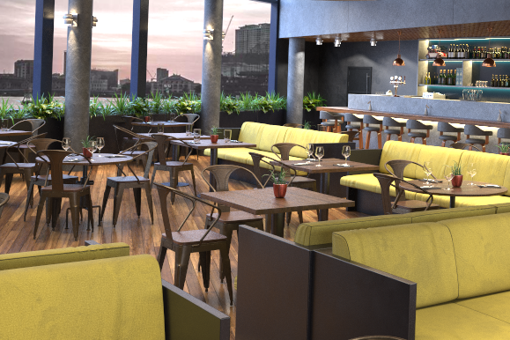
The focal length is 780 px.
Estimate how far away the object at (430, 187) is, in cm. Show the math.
Endpoints: (417, 186), (440, 189)
Physical size ≈ 21.4 cm
Size in pixels = √((440 - 417)² + (189 - 186)²) = 23 px
Distance from the camera = focal length · physical size / size in pixels = 780 · 21.4 / 23 = 725.7 cm
